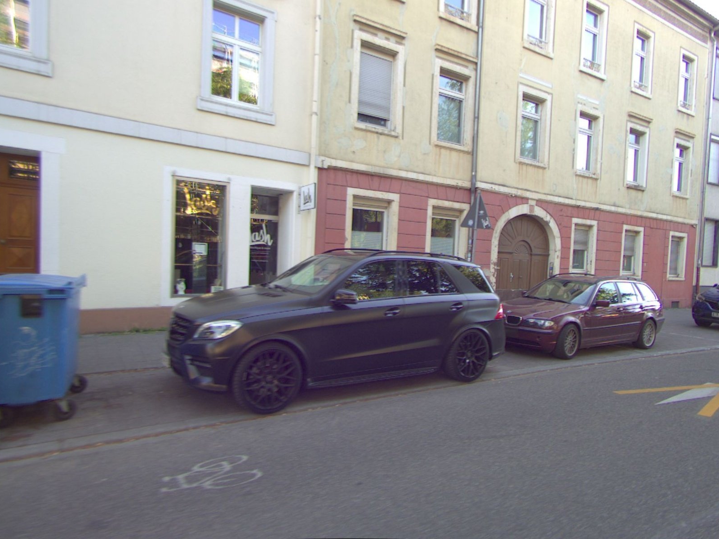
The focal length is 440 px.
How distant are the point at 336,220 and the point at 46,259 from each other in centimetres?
569

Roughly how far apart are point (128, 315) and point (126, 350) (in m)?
1.36

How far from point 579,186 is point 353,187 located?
870cm

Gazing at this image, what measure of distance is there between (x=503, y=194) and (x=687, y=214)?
11359mm

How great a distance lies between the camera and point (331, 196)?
33.8 feet

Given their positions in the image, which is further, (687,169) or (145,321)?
(687,169)

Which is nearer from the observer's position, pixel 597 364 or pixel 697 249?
pixel 597 364

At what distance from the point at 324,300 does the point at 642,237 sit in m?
16.6

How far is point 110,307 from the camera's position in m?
7.78

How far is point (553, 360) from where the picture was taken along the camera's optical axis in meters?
7.51

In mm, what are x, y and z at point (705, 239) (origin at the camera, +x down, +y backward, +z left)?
(-1306, -20044, -15468)

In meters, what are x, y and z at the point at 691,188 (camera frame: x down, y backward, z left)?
(-3.31, -19.03, -14.11)

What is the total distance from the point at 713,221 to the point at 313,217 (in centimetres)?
1957

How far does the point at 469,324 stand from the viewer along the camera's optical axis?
624 cm

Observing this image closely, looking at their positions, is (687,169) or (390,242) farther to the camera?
(687,169)

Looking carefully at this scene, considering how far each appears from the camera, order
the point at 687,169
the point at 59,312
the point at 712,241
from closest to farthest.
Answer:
the point at 59,312 → the point at 687,169 → the point at 712,241

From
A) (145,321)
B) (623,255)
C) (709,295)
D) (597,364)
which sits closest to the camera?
(597,364)

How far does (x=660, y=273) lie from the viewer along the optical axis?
59.2 ft

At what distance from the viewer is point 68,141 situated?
24.2 ft

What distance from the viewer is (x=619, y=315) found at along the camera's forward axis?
343 inches

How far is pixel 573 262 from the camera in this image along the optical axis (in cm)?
1556

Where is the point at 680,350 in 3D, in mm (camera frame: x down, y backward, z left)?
(1595, -9183, -6588)

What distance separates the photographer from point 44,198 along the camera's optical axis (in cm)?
720
